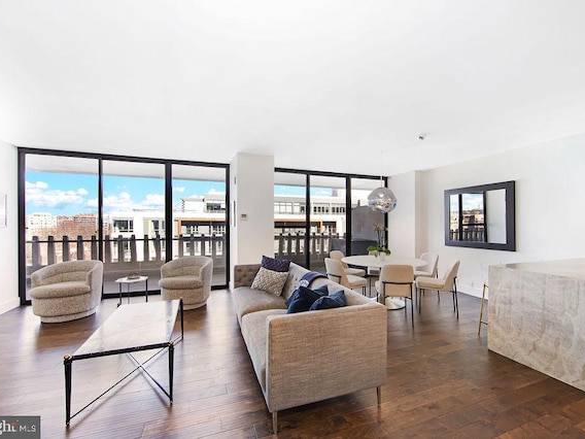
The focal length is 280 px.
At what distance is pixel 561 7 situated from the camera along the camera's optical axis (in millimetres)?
1548

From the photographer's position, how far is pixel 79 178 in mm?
5085

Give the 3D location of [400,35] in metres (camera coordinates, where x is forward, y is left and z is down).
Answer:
(1.79, -0.70, -1.20)

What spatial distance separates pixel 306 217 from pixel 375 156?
6.85 ft

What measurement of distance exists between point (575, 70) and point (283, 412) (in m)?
3.46

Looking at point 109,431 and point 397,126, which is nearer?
point 109,431

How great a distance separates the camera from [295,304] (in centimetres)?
219

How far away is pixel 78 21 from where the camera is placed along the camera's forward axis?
1717 mm

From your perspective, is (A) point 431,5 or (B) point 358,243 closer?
(A) point 431,5

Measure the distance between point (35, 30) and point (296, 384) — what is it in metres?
2.84

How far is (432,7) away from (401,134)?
232 cm

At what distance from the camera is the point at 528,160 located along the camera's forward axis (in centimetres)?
426

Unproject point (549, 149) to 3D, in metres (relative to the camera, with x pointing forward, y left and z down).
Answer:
(4.00, -3.79, -1.03)

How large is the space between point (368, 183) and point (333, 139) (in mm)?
3323

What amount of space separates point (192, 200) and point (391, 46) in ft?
15.4

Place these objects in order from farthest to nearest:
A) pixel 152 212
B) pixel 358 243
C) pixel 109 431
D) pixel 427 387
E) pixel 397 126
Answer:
1. pixel 358 243
2. pixel 152 212
3. pixel 397 126
4. pixel 427 387
5. pixel 109 431

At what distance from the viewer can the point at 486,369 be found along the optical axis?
2568mm

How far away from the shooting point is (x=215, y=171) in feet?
18.9

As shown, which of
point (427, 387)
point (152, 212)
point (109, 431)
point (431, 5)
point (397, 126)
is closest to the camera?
point (431, 5)

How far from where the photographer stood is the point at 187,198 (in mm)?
5608

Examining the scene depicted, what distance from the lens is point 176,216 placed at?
18.1 ft

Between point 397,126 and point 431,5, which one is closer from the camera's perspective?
point 431,5

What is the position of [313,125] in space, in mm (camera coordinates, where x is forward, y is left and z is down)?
(3448, -265, -1173)
